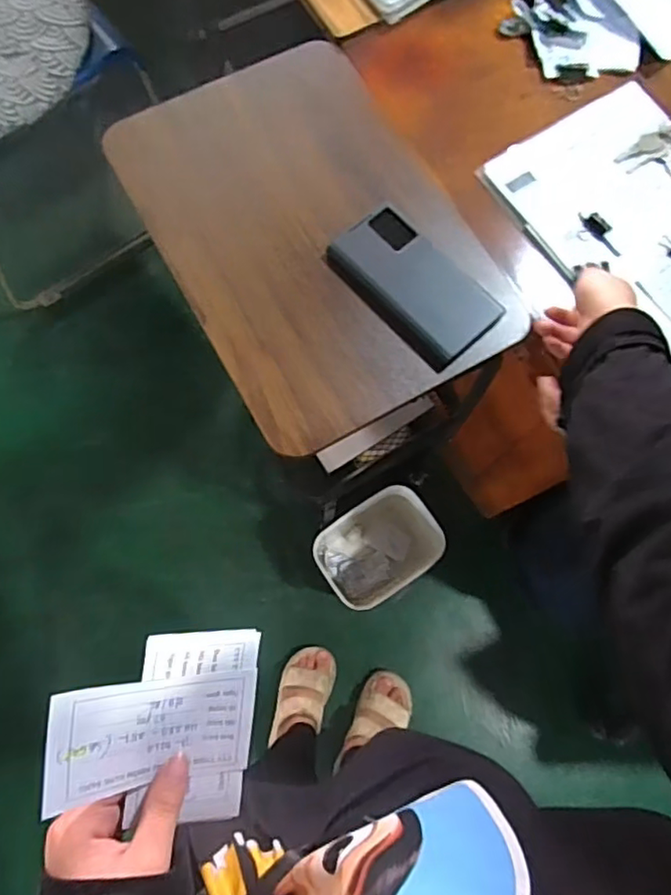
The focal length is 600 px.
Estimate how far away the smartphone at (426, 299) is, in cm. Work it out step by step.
Edges: (354, 226), (473, 345)
Actual span parallel to the image plane ≈ 16.4 cm
Apparent span = √((473 - 354)² + (345 - 226)²) = 168 px
Depth = focal length · actual span / apparent span = 600 · 16.4 / 168 = 58.6 cm
